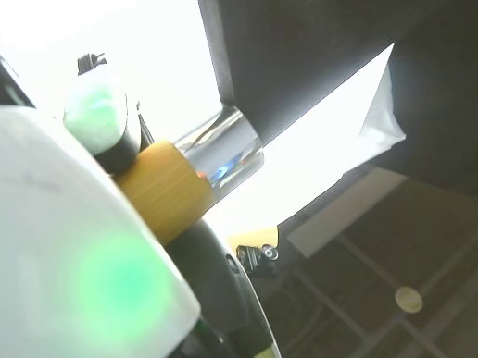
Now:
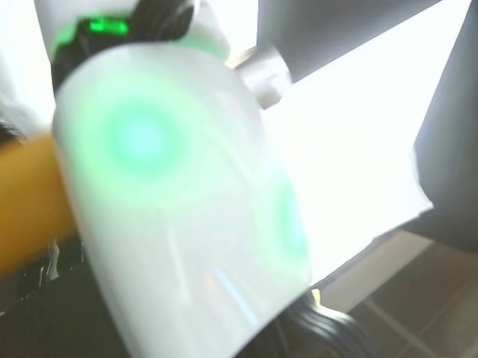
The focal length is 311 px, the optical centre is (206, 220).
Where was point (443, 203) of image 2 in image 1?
[416, 134]
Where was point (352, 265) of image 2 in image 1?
[328, 203]
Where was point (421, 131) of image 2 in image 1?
[399, 51]
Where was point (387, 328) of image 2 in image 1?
[358, 262]
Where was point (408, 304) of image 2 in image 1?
[380, 239]
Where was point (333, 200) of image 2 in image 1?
[300, 130]
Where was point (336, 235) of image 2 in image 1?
[305, 169]
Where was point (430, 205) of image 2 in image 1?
[403, 137]
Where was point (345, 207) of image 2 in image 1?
[314, 138]
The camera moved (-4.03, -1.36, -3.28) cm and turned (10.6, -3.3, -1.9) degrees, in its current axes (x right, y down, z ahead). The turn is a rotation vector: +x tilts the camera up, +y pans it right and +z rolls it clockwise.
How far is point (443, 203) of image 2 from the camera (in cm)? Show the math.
Match in image 1: (416, 134)
Lens distortion: too large to triangulate
Estimated depth ~ 73.0 cm
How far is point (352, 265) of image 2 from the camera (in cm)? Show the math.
Match in image 1: (328, 203)
Lens distortion: small
Without the rotation = (328, 203) rotated by (-10.6, 3.3, 1.9) degrees = (350, 266)
Parallax in x = 350 - 352 = -2 px, too small to triangulate
Estimated depth ~ 207.7 cm
